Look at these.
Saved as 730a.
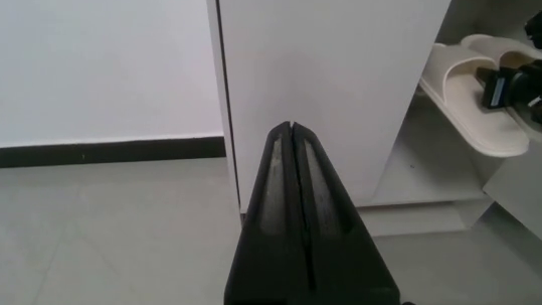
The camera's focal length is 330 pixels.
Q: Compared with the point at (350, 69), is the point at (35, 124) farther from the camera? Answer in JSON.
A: {"result": true}
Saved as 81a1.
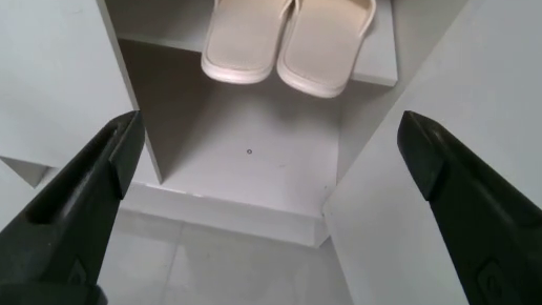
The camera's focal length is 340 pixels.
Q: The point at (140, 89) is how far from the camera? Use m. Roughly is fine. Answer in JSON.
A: {"result_m": 0.57}
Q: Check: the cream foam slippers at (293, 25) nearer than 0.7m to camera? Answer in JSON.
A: {"result": true}
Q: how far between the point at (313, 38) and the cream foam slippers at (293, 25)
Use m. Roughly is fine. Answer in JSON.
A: {"result_m": 0.03}
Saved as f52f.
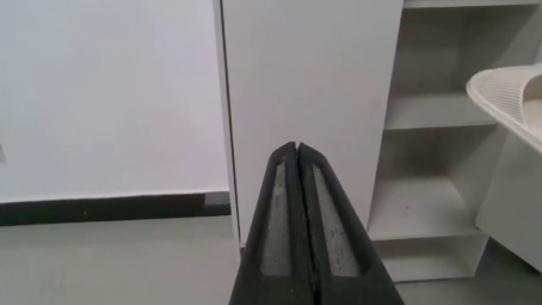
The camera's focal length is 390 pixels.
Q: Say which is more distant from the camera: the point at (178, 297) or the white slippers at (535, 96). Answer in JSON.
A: {"result": "point at (178, 297)"}
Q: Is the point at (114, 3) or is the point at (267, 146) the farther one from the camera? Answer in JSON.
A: {"result": "point at (114, 3)"}
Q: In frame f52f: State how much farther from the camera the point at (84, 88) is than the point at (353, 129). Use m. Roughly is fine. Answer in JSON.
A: {"result_m": 0.20}
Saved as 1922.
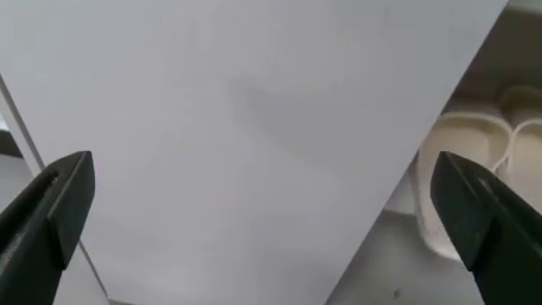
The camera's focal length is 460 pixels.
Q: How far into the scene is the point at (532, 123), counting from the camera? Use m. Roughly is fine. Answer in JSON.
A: {"result_m": 0.48}
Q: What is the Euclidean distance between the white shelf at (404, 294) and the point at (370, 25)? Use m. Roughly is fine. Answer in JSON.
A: {"result_m": 0.47}
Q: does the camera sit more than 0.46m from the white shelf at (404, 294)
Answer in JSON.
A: {"result": true}
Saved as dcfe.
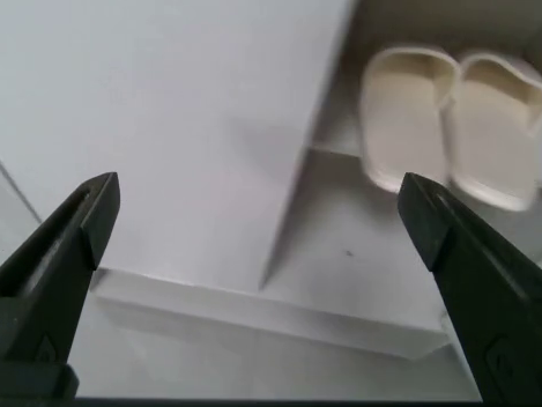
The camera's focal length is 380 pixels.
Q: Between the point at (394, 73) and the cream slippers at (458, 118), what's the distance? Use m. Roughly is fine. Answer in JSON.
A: {"result_m": 0.08}
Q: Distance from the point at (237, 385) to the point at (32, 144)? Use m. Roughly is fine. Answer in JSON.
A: {"result_m": 0.45}
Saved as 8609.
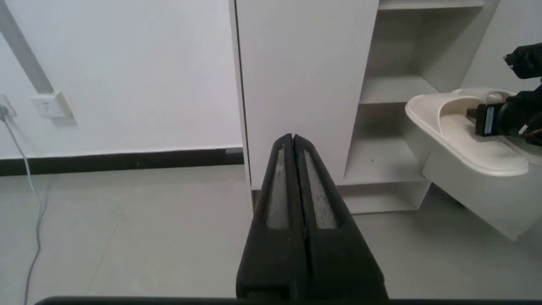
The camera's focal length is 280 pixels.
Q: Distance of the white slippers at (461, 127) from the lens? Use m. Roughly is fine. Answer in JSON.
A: {"result_m": 0.42}
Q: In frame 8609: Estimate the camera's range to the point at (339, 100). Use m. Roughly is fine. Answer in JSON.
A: {"result_m": 0.59}
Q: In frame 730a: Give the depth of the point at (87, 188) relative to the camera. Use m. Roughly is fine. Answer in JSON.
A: {"result_m": 0.80}
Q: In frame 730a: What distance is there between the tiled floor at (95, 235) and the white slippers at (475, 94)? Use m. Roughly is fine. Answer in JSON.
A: {"result_m": 0.78}
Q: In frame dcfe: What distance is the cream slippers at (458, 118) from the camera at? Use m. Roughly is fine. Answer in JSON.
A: {"result_m": 0.37}
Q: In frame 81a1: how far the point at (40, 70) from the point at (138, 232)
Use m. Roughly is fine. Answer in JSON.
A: {"result_m": 0.38}
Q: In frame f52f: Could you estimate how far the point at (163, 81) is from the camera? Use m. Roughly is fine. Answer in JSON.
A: {"result_m": 0.85}
